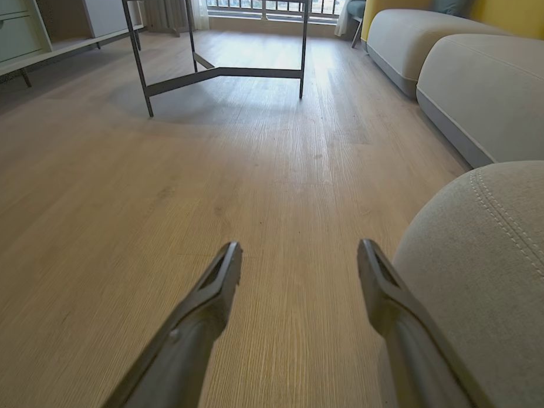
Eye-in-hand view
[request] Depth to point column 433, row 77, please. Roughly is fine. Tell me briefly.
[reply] 42 inches or so.
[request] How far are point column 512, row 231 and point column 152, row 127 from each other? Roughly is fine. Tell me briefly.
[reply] Looks like 45 inches.
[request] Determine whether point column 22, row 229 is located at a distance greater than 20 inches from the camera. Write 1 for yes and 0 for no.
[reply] 1
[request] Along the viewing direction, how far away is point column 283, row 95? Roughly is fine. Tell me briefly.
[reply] Approximately 55 inches.
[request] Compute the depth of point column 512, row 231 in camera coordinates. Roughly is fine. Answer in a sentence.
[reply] It's roughly 8 inches from the lens.
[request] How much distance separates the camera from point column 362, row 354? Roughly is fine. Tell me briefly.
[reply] Roughly 18 inches from the viewpoint.
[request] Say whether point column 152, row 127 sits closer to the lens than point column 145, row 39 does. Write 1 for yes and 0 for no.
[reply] 1
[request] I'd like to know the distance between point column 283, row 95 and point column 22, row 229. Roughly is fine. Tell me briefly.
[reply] Around 44 inches, point to point.
